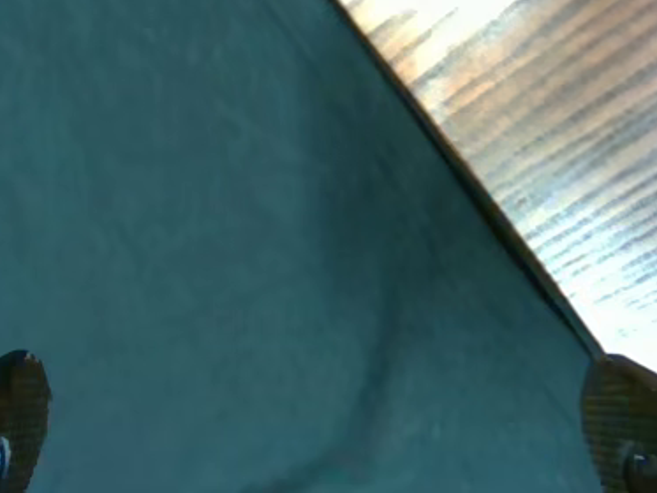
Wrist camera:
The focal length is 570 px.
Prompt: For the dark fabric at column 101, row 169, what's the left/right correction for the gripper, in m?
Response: Left 0.08 m

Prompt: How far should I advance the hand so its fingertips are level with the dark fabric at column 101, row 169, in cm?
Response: 12 cm

